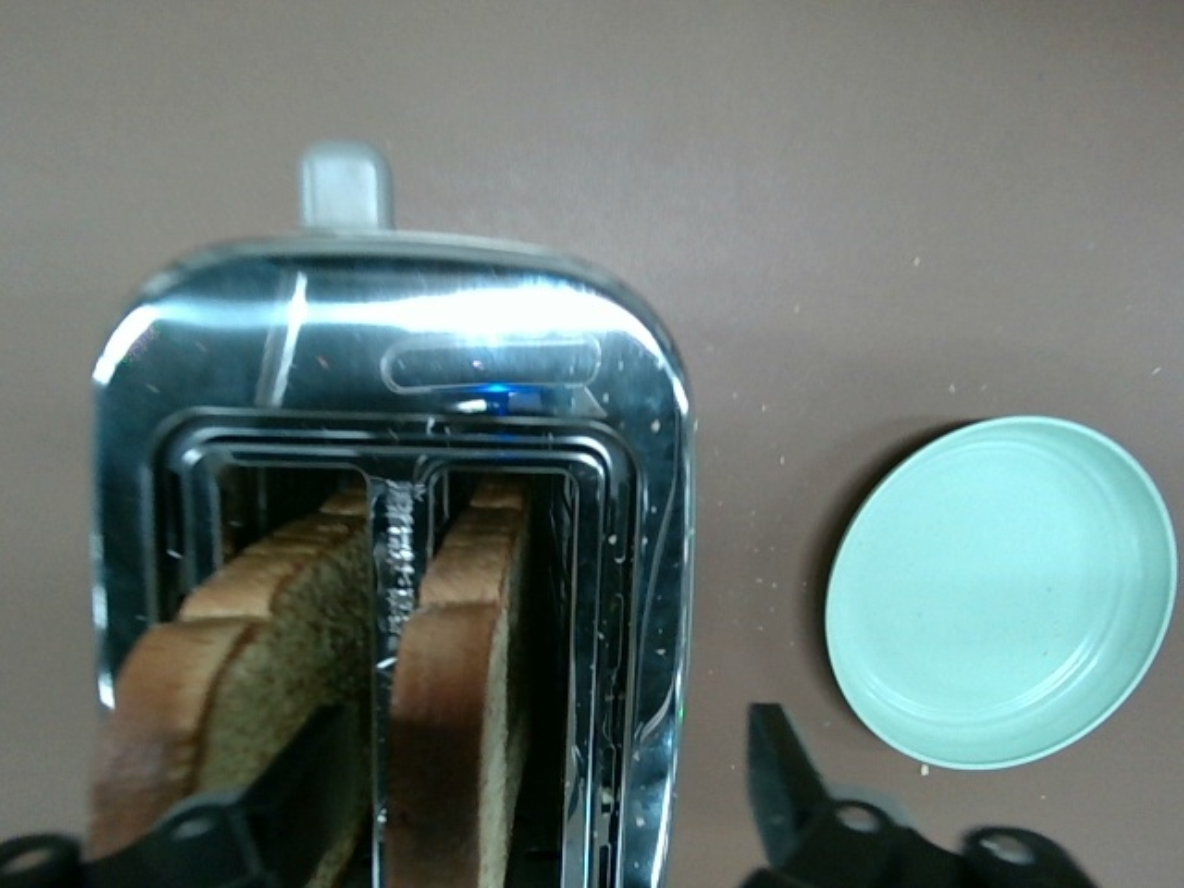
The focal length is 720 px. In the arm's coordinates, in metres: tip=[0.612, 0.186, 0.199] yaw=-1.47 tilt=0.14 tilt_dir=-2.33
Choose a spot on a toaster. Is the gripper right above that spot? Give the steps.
Toaster: at (413, 365)
Where the gripper would land: (548, 653)
Error right in the picture ≈ -0.030 m
Error up in the picture ≈ 0.081 m
Picture right, in the arm's axes = (cos(yaw), sin(yaw)) = (cos(-1.47), sin(-1.47)) = (0.101, -0.995)
Picture up, in the arm's axes = (-sin(yaw), cos(yaw)) = (0.995, 0.101)
Move = error right × picture right + error up × picture up = -0.030 × (0.101, -0.995) + 0.081 × (0.995, 0.101) = (0.078, 0.038) m
Goal = tip + move = (0.612, 0.186) + (0.078, 0.038) = (0.690, 0.224) m
Distance to move = √(0.078² + 0.038²) = 0.087 m
Lined up (within 0.02 m)? 0.087 ≥ 0.02, so no
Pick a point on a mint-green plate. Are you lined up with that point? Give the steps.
Mint-green plate: at (1001, 596)
Where the gripper would land: (548, 653)
Error right in the picture ≈ 0.257 m
Error up in the picture ≈ -0.069 m, after correcting for the viewing angle (in raw pixels, the point is above the landing spot)
Picture right, in the arm's axes = (cos(yaw), sin(yaw)) = (cos(-1.47), sin(-1.47)) = (0.101, -0.995)
Picture up, in the arm's axes = (-sin(yaw), cos(yaw)) = (0.995, 0.101)
Move = error right × picture right + error up × picture up = 0.257 × (0.101, -0.995) + (-0.069) × (0.995, 0.101) = (-0.043, -0.263) m
Goal = tip + move = (0.612, 0.186) + (-0.043, -0.263) = (0.569, -0.077) m
Distance to move = √((-0.043)² + (-0.263)²) = 0.266 m
Lined up (within 0.02 m)? 0.266 ≥ 0.02, so no
